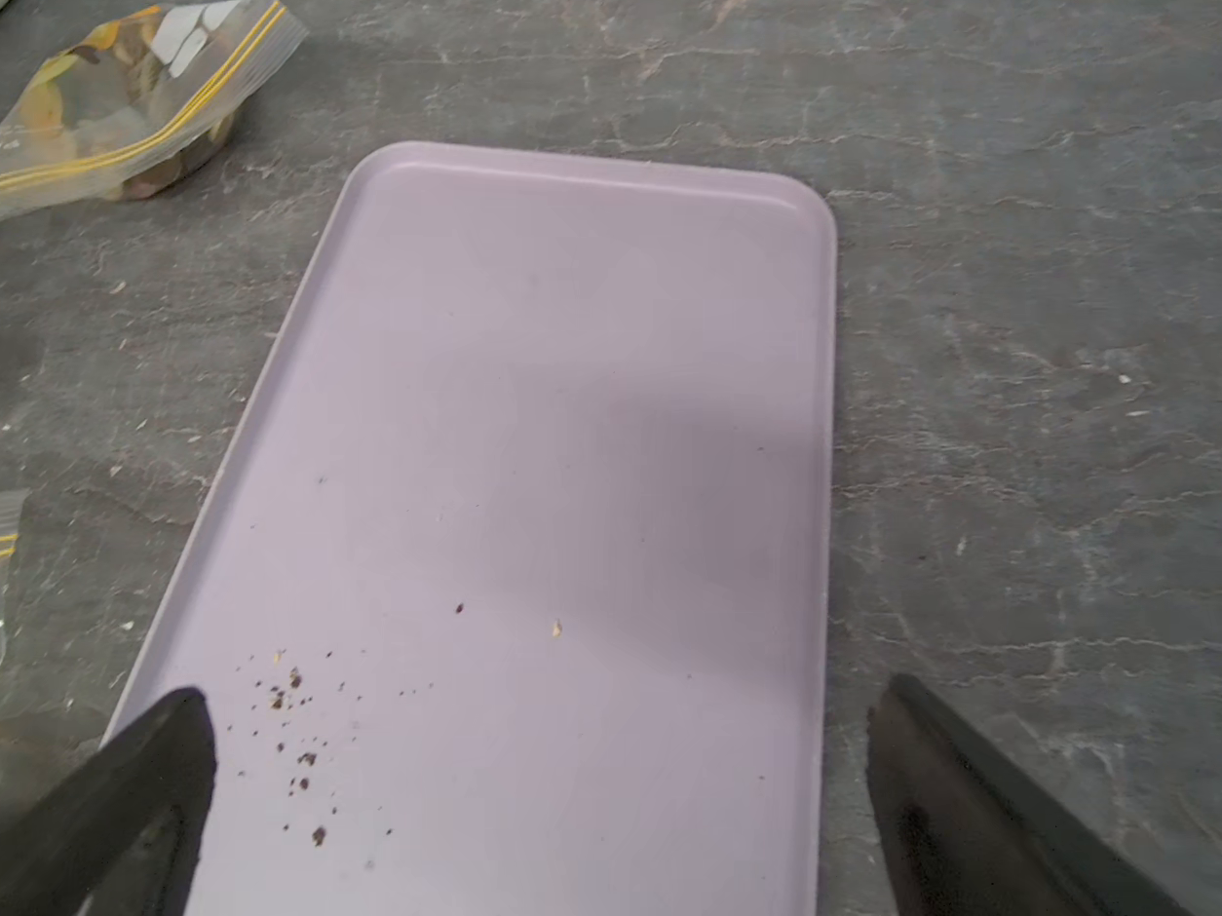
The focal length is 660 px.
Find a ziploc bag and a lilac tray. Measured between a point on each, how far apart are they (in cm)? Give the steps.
Ziploc bag: pixel (121, 114), depth ≈ 35.2 cm
Lilac tray: pixel (504, 565), depth ≈ 28.6 cm
Gap across the image ≈ 29.4 cm
Depth gap = 35.2 − 28.6 = 6.6 cm
Total distance = √(gap across the image² + depth gap²) = √(29.4² + 6.6²) = 30.1 cm
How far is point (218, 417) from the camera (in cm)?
34.2
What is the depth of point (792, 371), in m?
0.31
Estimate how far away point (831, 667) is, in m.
0.26
